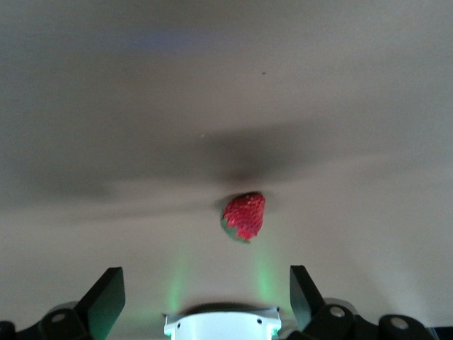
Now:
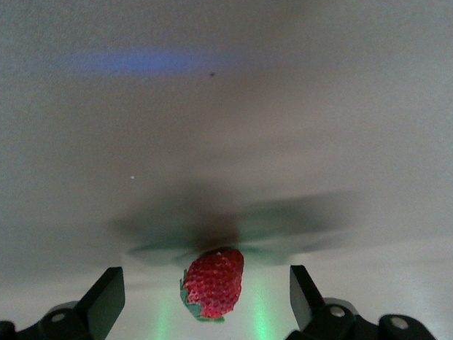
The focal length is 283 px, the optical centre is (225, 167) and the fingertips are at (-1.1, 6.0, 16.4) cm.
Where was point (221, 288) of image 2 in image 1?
[251, 217]
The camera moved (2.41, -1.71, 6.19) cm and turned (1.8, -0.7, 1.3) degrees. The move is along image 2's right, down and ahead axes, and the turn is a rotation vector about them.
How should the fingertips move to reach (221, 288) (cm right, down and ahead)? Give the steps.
Same point in image 1: (251, 217)
Lens distortion: small
Without the rotation = (251, 217) rotated by (-1.8, 0.7, -1.3) degrees = (256, 226)
Disparity in y = 226 - 288 = -62 px
Pixels from centre = 226 - 167 = 59 px
Depth = (focal length * move down - pixels from centre * move ahead) / disparity = (283 * (-1.71) - 59 * 6.19) / (-62) = (-483.93 - 365.21) / (-62) = -849.14 / (-62) = 13.7 cm
Right of the camera = (x - centre x) * depth / focal length = (221 - 225) * 13.7 / 283 = -0.2 cm
Down from the camera = (y - centre y) * depth / focal length = (288 - 167) * 13.7 / 283 = 5.9 cm
Offset = (right, down, depth) - fingertips = (-0.2, 5.9, 13.7) - (-1.1, 6.0, 16.4) = (0.9, -0.1, -2.7) cm
Between the fingers? maybe
